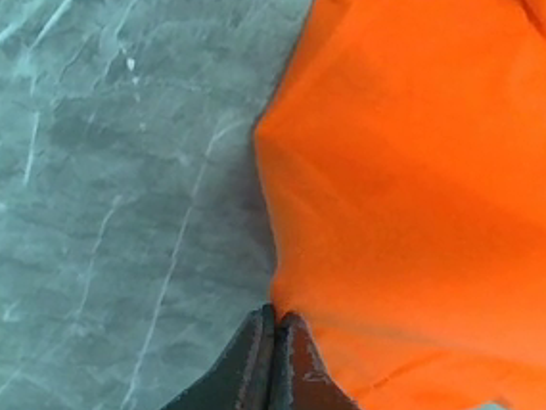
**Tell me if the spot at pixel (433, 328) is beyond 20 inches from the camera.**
no

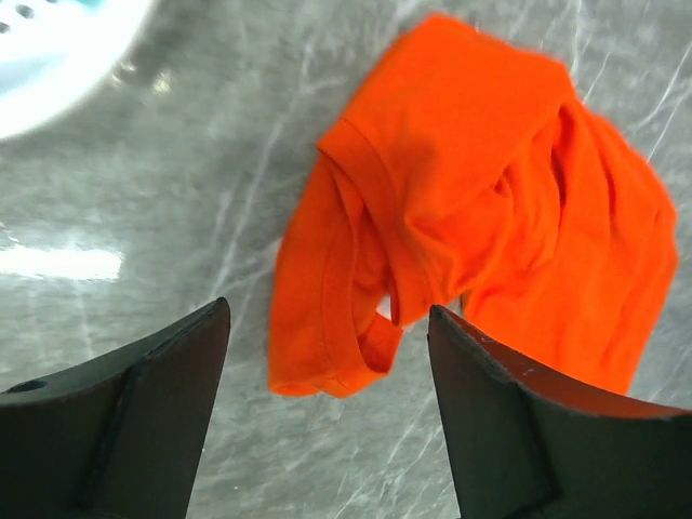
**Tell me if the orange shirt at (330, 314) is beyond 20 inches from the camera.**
no

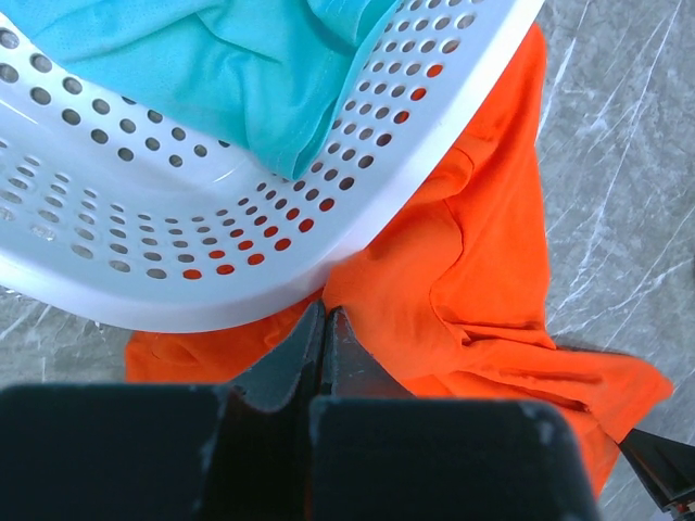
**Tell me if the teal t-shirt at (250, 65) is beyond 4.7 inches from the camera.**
yes

